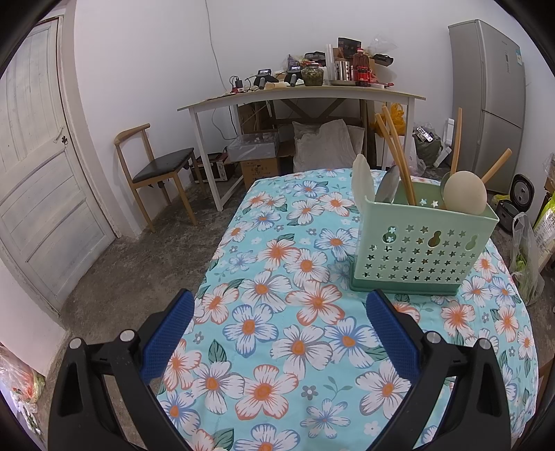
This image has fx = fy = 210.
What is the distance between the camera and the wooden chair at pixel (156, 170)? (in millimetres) 1061mm
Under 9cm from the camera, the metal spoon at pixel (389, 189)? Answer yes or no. no
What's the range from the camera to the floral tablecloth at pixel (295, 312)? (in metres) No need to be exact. 0.25m
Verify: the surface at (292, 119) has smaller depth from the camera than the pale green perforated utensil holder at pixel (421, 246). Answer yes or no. no
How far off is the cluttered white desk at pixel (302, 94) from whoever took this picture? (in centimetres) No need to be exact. 76cm
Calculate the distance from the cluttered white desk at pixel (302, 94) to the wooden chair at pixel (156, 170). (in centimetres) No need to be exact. 89cm
